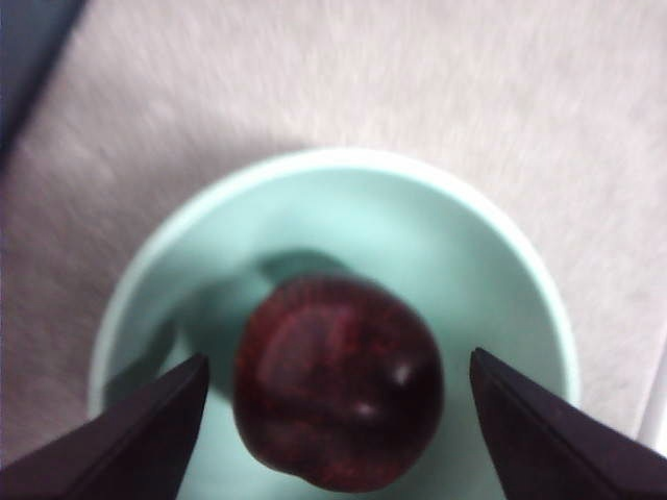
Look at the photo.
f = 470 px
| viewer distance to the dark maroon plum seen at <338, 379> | 4.4 inches |
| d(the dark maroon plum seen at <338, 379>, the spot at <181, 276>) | 2.2 inches |
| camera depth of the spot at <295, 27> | 7.2 inches |
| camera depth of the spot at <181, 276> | 5.4 inches |
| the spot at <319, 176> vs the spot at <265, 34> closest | the spot at <319, 176> |
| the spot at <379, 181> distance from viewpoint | 5.2 inches |
